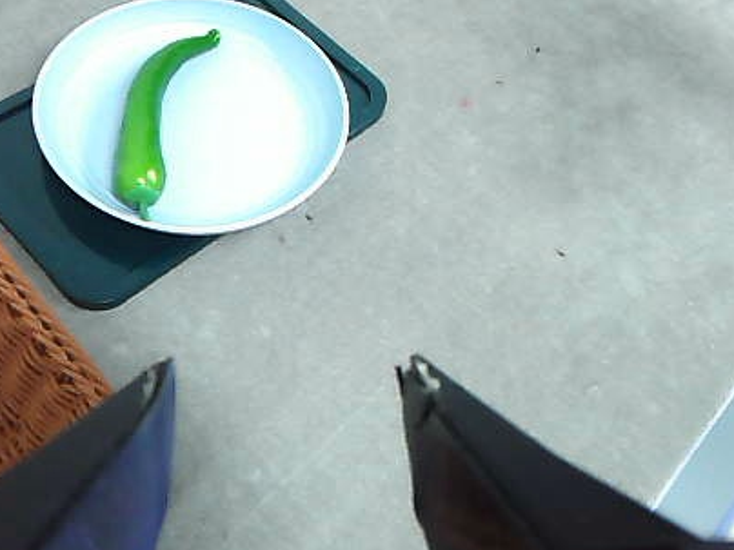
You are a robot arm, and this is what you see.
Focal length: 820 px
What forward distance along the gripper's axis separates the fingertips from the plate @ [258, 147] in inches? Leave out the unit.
16.6
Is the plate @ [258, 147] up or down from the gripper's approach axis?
down
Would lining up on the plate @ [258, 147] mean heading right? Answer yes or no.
no
